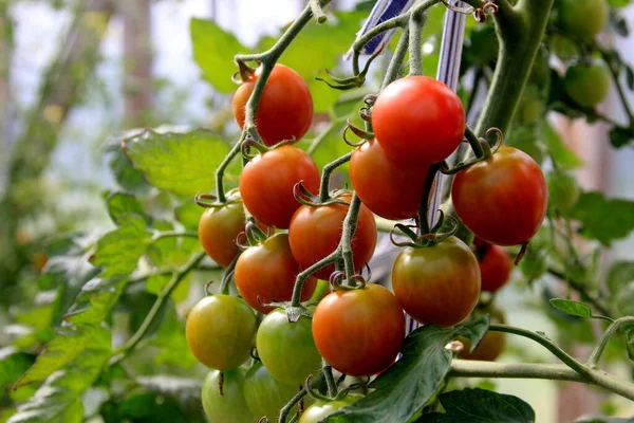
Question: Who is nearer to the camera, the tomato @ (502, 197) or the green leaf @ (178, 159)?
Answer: The tomato

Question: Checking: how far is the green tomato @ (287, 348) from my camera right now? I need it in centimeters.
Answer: Approximately 43.8cm

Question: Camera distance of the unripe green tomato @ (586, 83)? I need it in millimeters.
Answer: Approximately 672mm

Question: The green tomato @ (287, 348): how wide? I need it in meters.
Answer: Approximately 0.032m

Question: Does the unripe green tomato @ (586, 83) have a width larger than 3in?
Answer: No

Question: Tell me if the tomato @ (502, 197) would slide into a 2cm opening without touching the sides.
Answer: No

